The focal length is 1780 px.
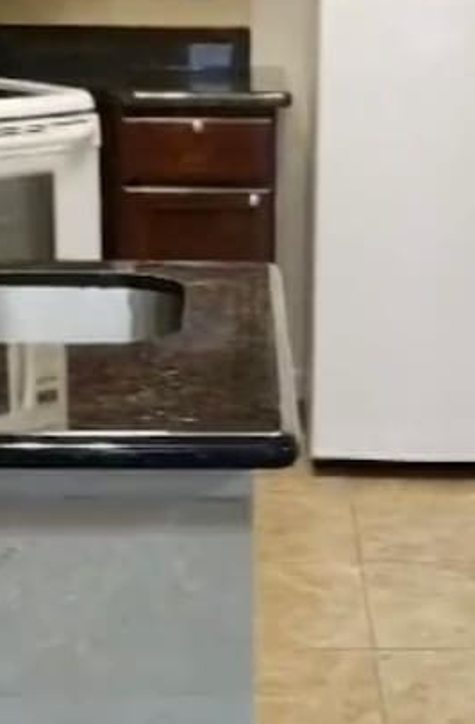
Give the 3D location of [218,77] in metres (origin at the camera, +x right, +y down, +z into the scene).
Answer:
(-0.05, -0.72, 4.54)

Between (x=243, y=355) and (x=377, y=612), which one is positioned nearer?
(x=243, y=355)

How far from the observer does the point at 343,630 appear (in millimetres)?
3344

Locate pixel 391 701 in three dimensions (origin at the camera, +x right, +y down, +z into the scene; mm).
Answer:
(266, 586, 3051)

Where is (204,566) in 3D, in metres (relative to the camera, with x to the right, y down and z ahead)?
(-0.03, 0.20, 1.69)

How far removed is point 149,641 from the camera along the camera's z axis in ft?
5.60

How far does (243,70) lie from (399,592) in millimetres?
1641

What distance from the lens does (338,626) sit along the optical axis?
336 centimetres

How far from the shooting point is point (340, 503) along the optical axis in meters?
4.06

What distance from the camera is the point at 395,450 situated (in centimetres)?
417

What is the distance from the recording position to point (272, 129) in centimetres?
419

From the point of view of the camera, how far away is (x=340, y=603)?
3470mm

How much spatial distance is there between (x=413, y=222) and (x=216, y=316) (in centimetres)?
208

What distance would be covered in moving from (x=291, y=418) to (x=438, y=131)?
7.98ft

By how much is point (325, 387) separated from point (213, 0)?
3.62ft

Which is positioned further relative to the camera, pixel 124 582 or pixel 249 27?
pixel 249 27

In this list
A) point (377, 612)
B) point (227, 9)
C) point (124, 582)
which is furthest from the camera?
point (227, 9)

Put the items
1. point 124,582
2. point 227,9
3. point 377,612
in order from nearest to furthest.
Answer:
1. point 124,582
2. point 377,612
3. point 227,9

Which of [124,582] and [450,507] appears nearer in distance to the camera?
[124,582]

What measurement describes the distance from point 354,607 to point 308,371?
3.89 feet

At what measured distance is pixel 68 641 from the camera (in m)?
1.71

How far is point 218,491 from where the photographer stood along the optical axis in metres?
1.67

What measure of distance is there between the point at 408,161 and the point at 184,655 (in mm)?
2452
